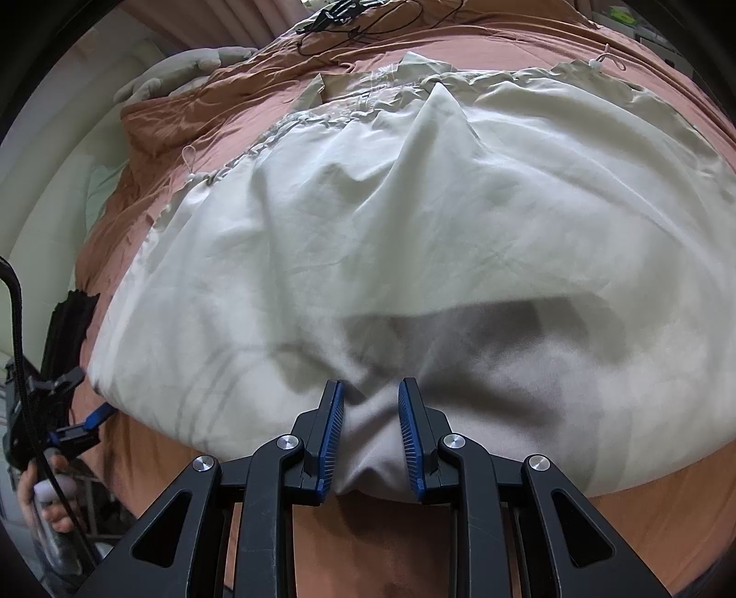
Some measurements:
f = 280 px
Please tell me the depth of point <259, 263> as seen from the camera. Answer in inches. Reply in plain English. Point <259, 263> lies at roughly 6.7 inches from the camera.
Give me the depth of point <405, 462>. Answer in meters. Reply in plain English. Point <405, 462> appears at a camera distance of 0.099 meters.
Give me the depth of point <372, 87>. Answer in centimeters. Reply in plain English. Looking through the camera, point <372, 87> is about 25.3 centimeters away.
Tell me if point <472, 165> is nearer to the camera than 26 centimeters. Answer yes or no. Yes
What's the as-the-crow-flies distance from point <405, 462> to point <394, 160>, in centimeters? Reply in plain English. The actual distance between point <405, 462> and point <394, 160> is close to 17.0 centimeters.
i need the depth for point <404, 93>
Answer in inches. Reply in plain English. From the lens, point <404, 93> is about 8.0 inches away.
